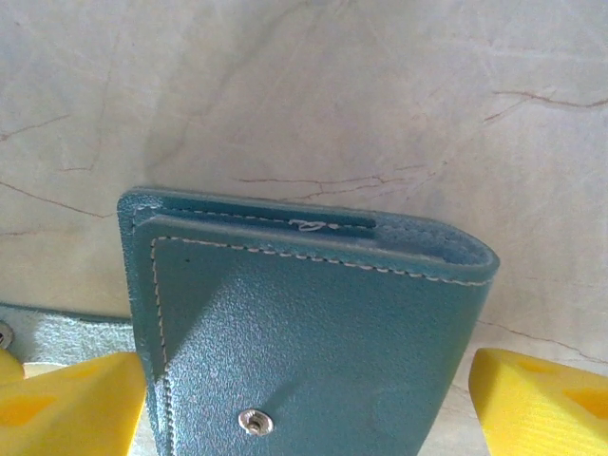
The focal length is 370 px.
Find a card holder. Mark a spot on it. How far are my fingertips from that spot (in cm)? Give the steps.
Where the fingertips would meet: at (305, 370), depth ≈ 9.3 cm
Card holder: at (313, 322), depth ≈ 7.6 cm
Ahead = object depth − fingertip depth = 7.6 − 9.3 = -1.7 cm
Right of the fingertips ≈ 0.1 cm
Down from the fingertips ≈ -1.6 cm
Total distance = √(ahead² + right² + down²) = √((-1.7)² + 0.1² + (-1.6)²) = 2.3 cm
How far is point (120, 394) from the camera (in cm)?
8.4
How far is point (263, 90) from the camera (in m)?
0.073
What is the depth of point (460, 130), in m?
0.074
